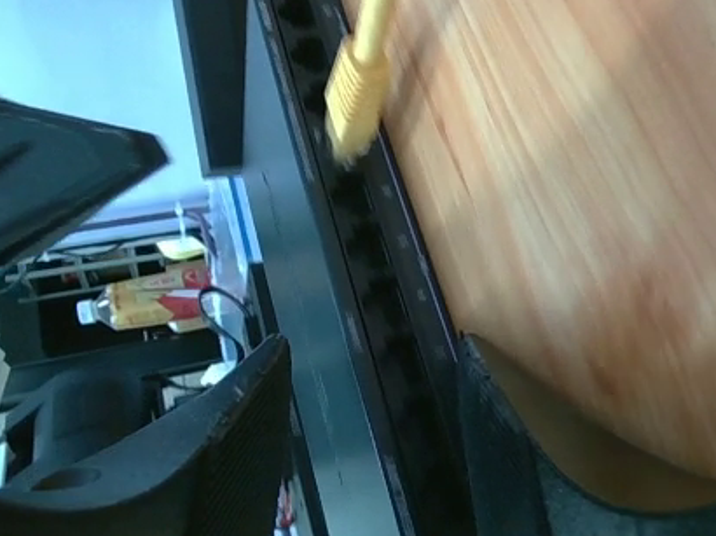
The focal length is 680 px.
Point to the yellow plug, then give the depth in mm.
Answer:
(351, 98), 149 mm

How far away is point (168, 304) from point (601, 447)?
2.952 feet

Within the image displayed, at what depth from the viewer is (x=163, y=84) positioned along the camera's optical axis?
1.879 feet

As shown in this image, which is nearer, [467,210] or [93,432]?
[467,210]

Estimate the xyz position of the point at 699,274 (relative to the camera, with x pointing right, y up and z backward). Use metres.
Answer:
(0.041, -0.001, -0.079)

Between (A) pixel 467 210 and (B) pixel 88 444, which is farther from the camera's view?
(B) pixel 88 444

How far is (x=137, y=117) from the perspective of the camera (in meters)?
0.602

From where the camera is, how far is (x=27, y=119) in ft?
0.748

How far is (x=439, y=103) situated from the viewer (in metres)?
0.141

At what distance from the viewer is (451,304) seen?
155 mm

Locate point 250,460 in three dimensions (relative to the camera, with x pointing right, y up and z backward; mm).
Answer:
(-15, -28, -99)

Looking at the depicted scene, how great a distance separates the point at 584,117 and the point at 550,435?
0.044 meters

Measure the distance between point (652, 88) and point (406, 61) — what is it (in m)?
0.083

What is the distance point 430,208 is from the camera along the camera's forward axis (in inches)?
6.20

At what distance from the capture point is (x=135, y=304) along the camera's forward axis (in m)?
0.924

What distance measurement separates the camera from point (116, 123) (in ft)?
1.964

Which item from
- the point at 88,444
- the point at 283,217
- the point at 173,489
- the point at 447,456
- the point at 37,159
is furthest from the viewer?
the point at 88,444

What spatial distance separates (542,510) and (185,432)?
4.7 cm
